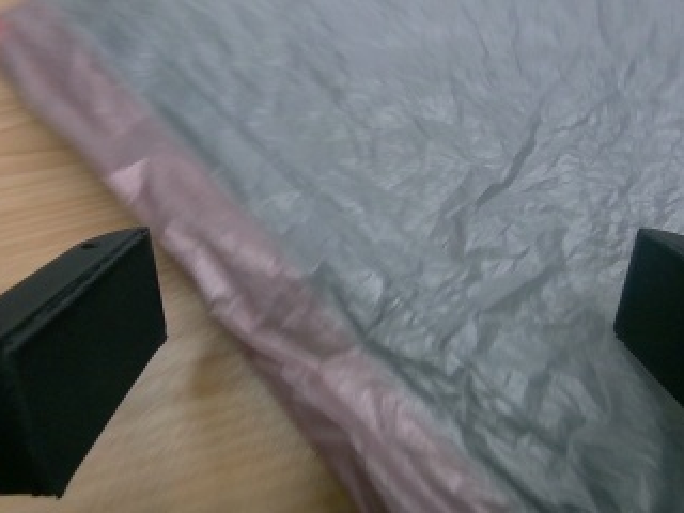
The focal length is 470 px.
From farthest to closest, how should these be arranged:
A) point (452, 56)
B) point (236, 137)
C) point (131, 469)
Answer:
point (452, 56) → point (236, 137) → point (131, 469)

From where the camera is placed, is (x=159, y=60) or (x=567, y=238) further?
(x=159, y=60)

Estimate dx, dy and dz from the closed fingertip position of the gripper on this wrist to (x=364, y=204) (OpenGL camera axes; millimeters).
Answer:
(-4, 8, -9)

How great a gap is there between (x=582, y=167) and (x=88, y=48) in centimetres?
15.2

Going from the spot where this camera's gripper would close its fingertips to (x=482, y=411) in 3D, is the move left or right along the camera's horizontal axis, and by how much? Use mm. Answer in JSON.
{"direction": "right", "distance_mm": 18}

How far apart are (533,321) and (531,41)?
0.093 metres

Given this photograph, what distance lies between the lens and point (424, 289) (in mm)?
100

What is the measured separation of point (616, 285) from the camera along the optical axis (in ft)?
0.334

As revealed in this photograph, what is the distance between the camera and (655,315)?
7.8 centimetres

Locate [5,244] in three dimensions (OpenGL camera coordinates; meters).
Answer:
(-0.087, 0.003, -0.124)

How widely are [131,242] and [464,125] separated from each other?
3.81 inches

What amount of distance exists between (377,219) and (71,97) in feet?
0.324

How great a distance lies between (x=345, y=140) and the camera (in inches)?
5.20

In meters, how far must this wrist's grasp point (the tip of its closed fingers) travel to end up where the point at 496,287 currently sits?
0.031

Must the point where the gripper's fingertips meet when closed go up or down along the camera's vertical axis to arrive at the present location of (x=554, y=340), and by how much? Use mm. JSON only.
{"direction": "down", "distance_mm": 23}

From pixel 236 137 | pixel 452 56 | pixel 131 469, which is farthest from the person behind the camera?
pixel 452 56

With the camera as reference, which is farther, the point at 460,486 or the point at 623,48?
the point at 623,48

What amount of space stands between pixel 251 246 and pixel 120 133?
5.3cm

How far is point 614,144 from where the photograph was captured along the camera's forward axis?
0.128 metres

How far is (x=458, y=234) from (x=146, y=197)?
0.245 ft

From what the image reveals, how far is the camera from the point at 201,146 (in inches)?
4.76

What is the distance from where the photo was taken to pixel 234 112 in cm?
12.9

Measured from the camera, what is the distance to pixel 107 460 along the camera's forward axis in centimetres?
10.2

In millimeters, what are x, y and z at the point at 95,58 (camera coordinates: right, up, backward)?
(-73, 59, -141)

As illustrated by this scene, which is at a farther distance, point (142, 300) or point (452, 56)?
point (452, 56)

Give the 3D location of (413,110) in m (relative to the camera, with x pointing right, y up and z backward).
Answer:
(0.021, 0.043, -0.136)

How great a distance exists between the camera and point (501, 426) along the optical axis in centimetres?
8.8
